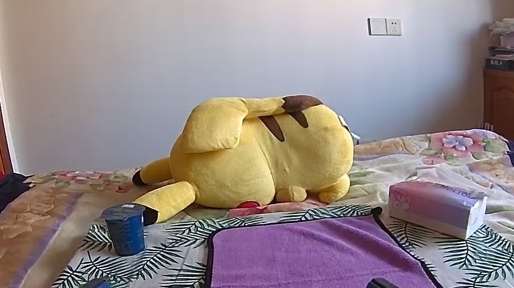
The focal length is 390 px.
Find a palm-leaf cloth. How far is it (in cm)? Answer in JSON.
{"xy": [154, 284], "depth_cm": 49.6}
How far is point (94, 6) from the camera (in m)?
1.569
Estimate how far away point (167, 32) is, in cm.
163.0
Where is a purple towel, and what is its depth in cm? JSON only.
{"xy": [306, 268], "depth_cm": 49.4}
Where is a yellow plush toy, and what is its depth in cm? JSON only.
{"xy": [259, 158], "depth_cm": 76.5}
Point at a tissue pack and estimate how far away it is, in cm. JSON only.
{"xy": [437, 206], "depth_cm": 55.2}
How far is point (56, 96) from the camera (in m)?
1.702
